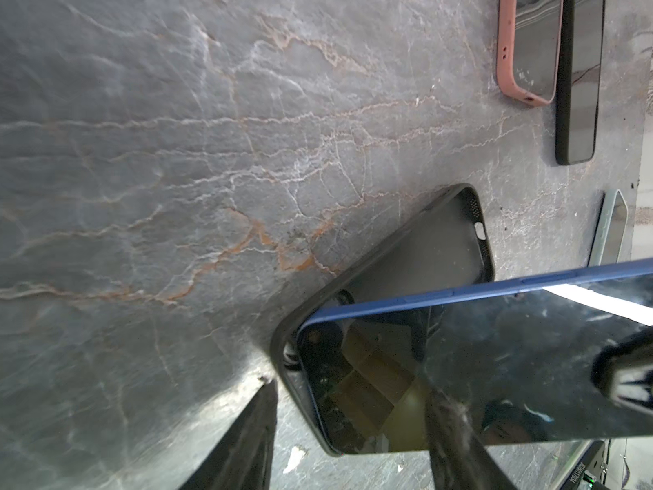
1. Where in the image do you see the pink-cased phone, and how far from the camera (in centimeters)?
[527, 51], 18 centimeters
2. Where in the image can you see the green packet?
Can't see any green packet.
3. camera to pixel [117, 342] distance pls
In centimeters, please. A rough figure will do.
9
